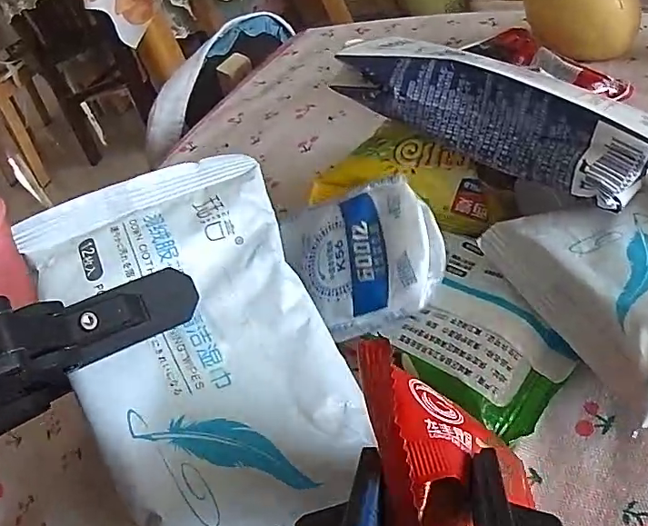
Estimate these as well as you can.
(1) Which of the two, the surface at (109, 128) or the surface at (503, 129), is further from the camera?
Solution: the surface at (109, 128)
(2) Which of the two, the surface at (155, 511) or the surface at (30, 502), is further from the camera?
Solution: the surface at (30, 502)
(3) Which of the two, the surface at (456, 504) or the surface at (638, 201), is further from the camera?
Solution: the surface at (638, 201)
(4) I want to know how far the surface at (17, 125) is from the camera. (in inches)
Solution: 66.8 inches
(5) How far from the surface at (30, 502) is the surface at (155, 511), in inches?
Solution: 5.0 inches
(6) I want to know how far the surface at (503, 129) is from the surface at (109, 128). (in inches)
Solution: 78.4 inches
